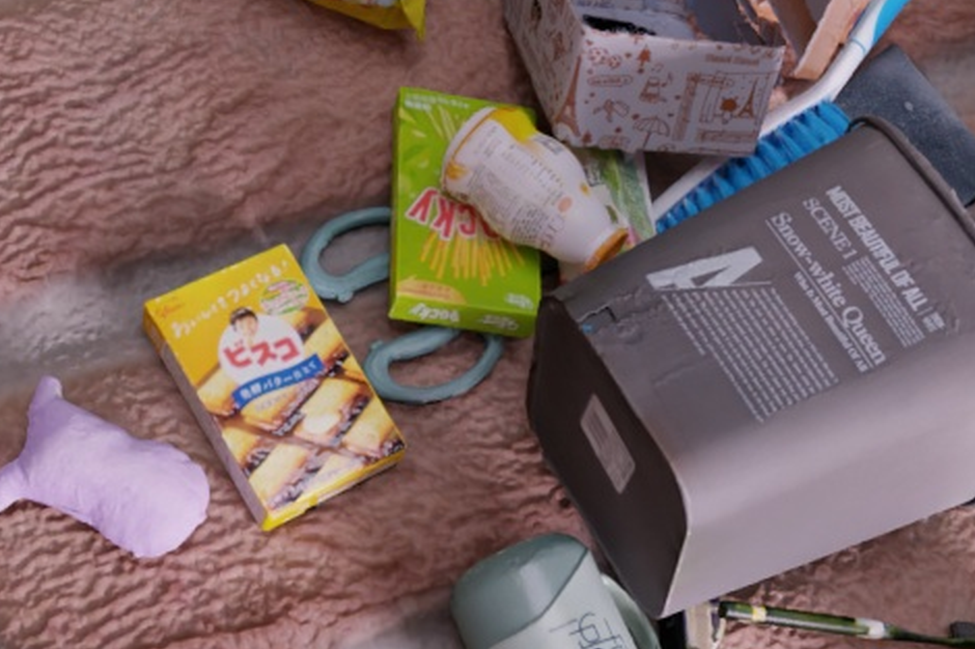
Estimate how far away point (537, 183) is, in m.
1.05
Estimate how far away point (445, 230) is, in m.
1.10
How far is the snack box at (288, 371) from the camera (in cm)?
104.8
